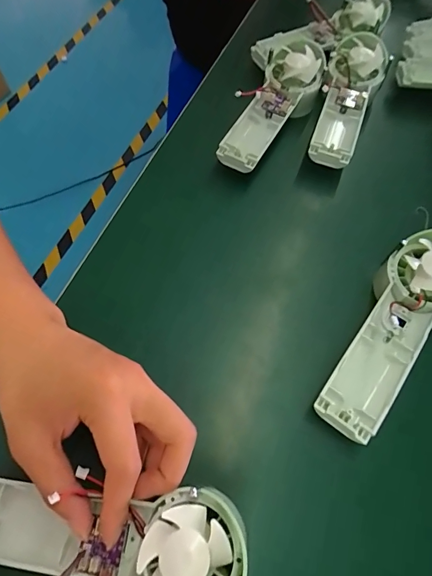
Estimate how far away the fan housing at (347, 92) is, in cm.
38.4
